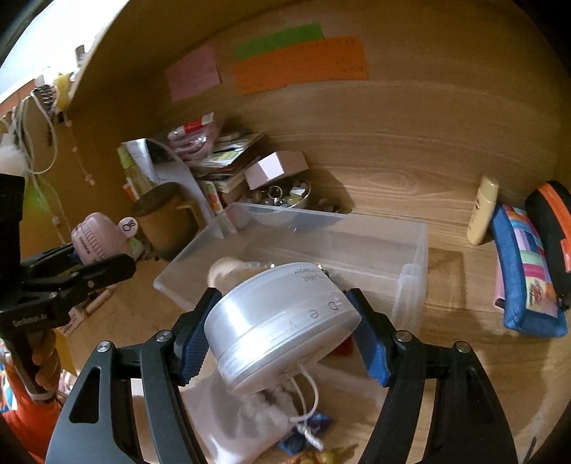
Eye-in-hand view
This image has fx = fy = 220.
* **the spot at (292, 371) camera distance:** 9.1 centimeters
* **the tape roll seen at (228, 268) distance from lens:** 22.5 centimeters
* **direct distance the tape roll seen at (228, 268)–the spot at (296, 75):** 27.4 centimeters
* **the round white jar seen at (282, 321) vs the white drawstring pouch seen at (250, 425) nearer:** the round white jar
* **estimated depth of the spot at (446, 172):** 23.8 centimeters
